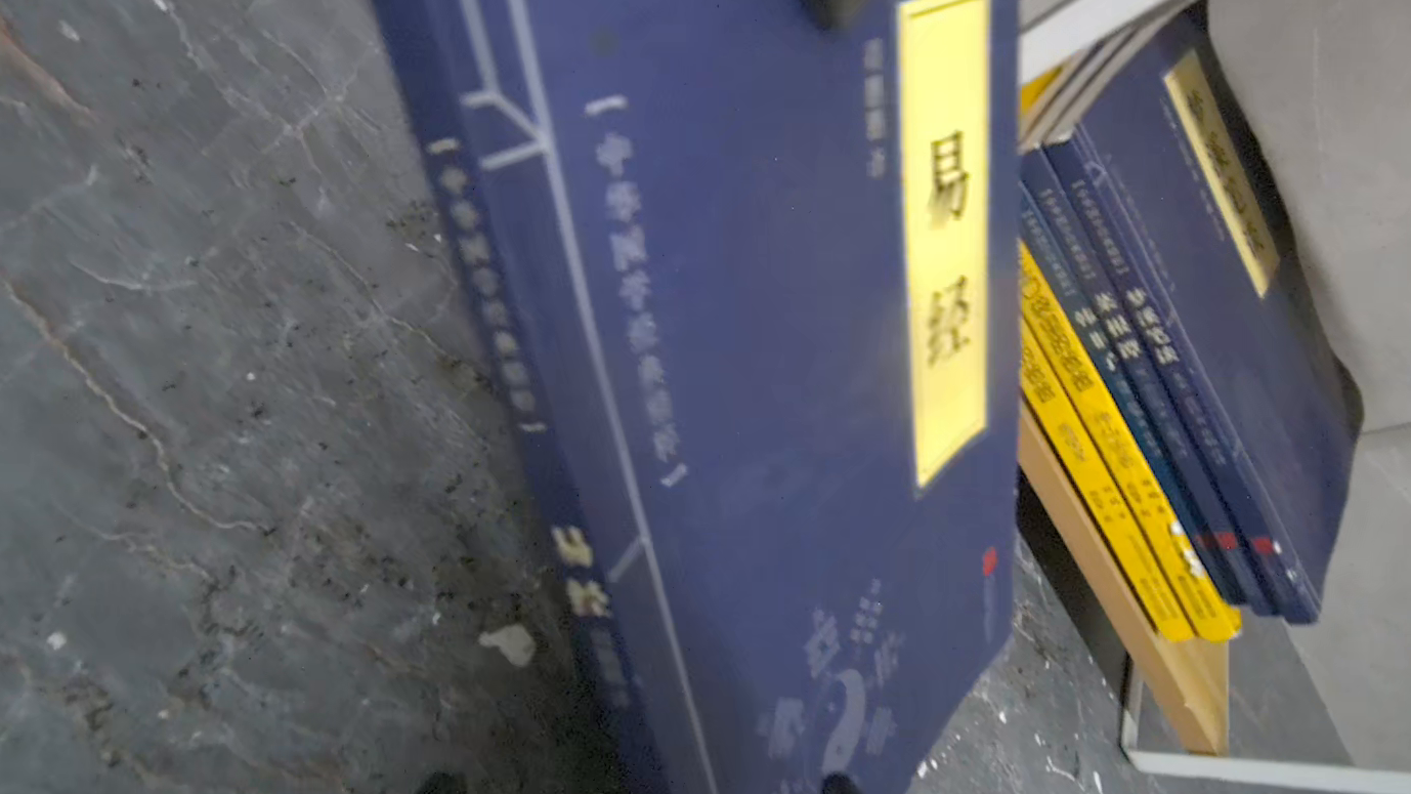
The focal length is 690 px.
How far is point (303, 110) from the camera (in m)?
0.156
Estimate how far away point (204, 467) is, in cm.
12.6
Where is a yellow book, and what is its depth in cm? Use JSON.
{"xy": [1214, 621], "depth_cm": 26.2}
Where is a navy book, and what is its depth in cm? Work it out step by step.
Location: (1160, 164)
Opposite edges: (1121, 67), (1324, 580)
Apparent size = sqrt((1324 - 1121)^2 + (580 - 67)^2) = 552 px
Actual size ≈ 18.9 cm
Distance from the camera = focal length * actual size / apparent size = 690 * 18.9 / 552 = 23.6 cm
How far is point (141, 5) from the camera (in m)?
0.141
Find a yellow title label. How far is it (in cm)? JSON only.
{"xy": [942, 23], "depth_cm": 12.6}
